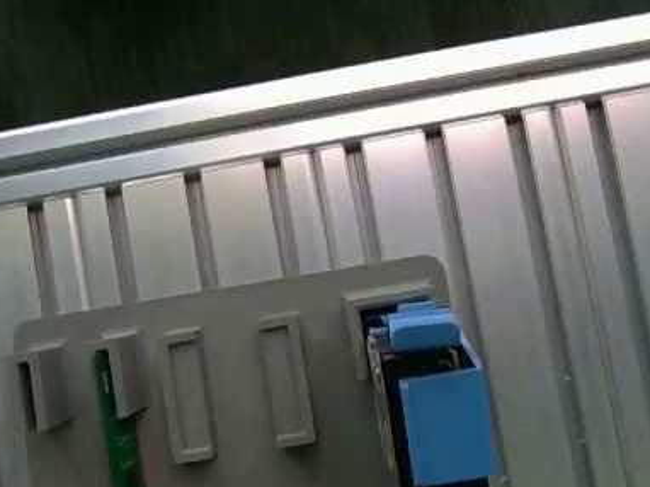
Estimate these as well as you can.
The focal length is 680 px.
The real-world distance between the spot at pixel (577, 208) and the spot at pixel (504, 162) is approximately 4.2 centimeters.
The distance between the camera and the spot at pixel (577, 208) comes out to 32.0 centimeters.
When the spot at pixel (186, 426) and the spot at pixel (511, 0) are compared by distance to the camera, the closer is the spot at pixel (186, 426).
